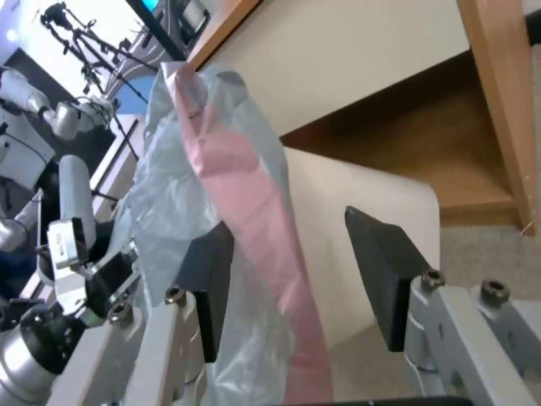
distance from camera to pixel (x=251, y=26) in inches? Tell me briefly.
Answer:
Estimated at 14.6 inches.
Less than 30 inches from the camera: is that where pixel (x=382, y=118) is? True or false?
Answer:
True
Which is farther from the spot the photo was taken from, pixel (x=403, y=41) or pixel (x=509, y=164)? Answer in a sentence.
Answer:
Pixel (x=509, y=164) is farther.
